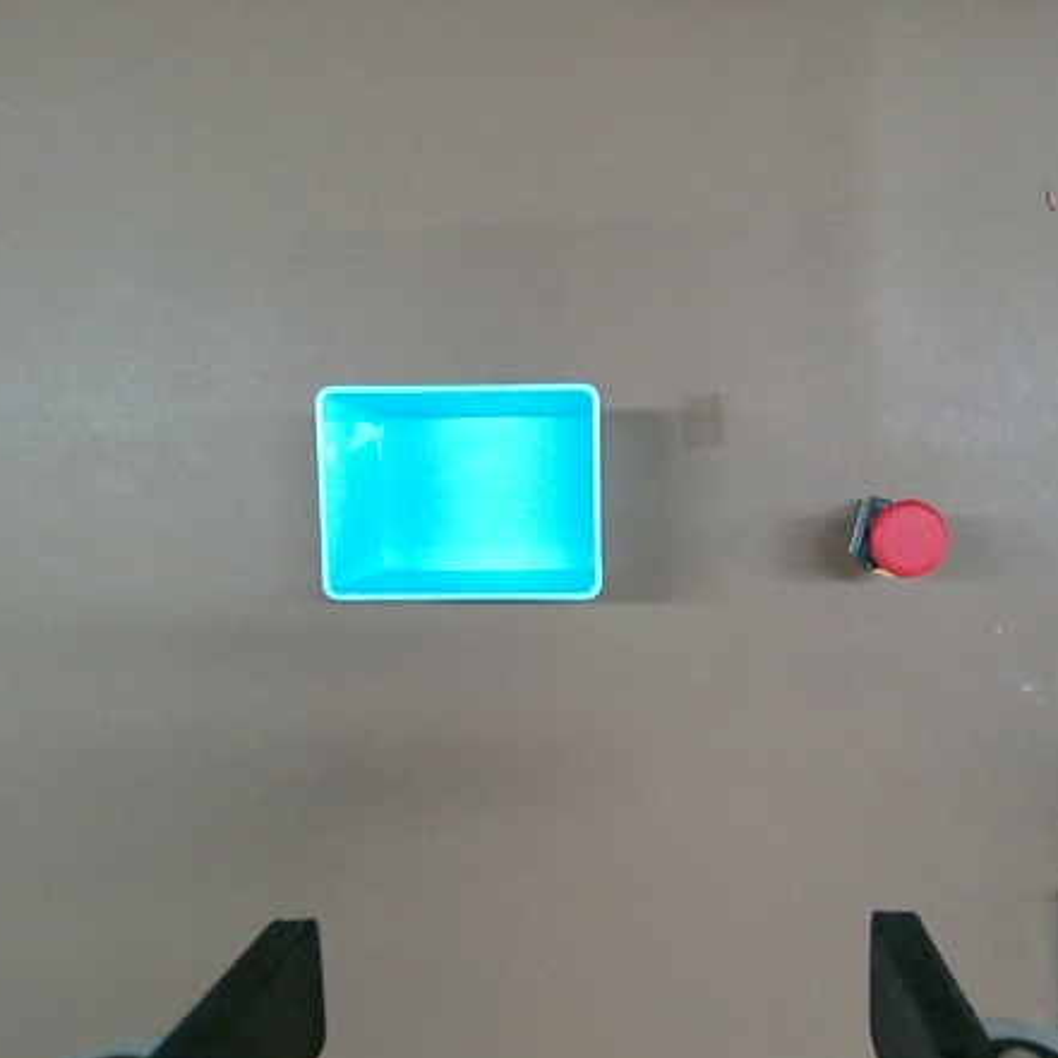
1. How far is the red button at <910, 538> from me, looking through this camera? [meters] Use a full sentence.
From the lens, the red button at <910, 538> is about 0.462 m away.
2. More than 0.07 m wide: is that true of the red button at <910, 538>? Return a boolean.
False
